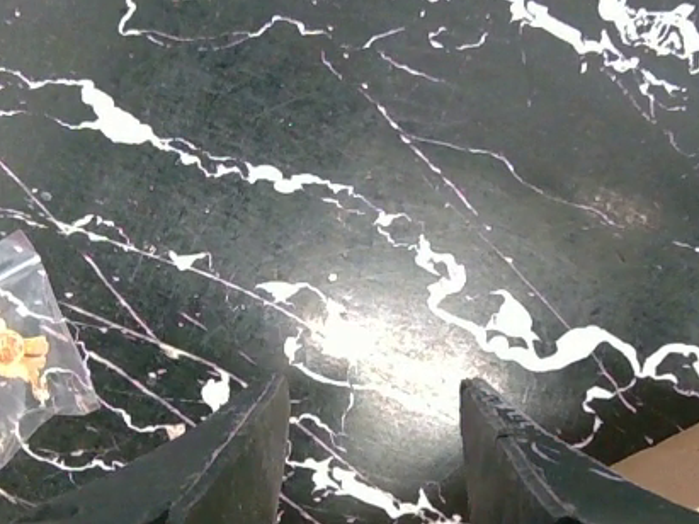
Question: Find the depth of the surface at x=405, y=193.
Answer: 24.3 cm

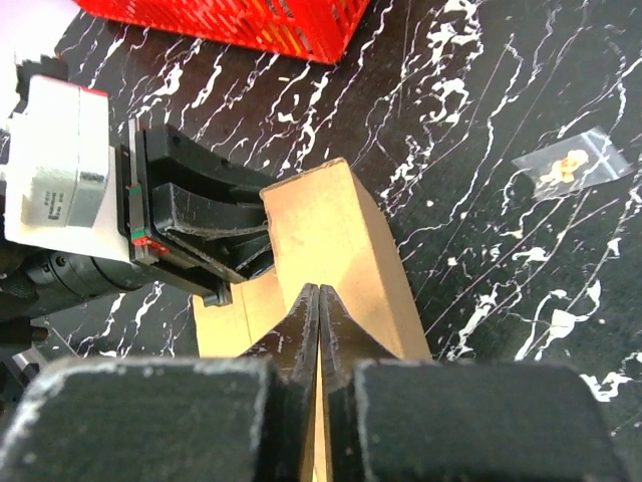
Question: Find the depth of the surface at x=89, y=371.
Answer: 3.4 cm

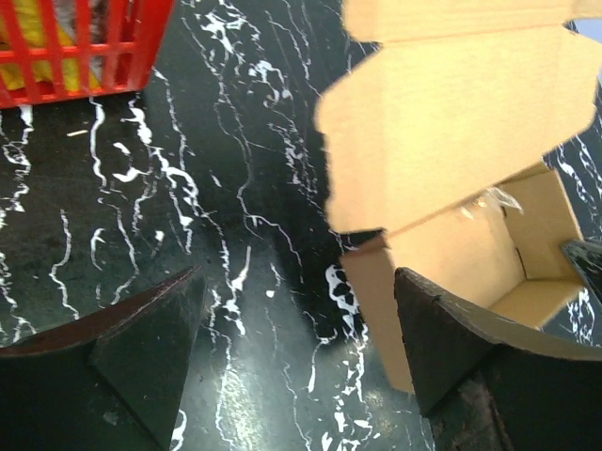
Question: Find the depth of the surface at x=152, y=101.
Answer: 27.5 cm

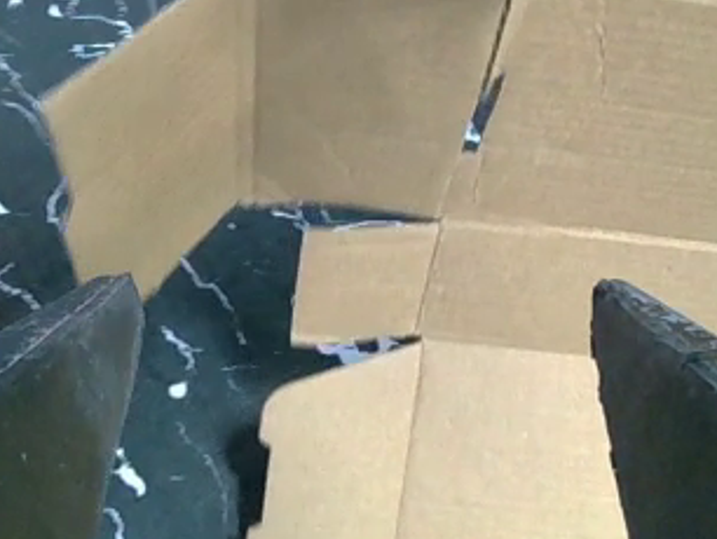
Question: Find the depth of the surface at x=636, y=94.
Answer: 19.0 cm

